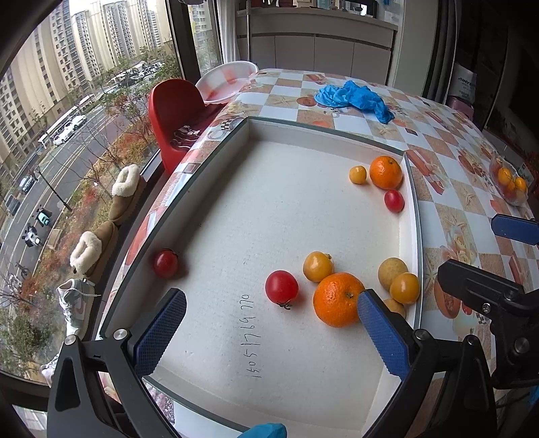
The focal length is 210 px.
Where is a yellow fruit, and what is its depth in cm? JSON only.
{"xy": [317, 267], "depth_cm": 14.6}
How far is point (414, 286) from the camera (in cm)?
11.5
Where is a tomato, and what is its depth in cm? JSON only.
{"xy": [281, 287], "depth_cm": 13.5}
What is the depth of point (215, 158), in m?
0.209
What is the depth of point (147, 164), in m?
0.866
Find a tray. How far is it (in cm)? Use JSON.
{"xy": [412, 215], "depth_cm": 16.1}
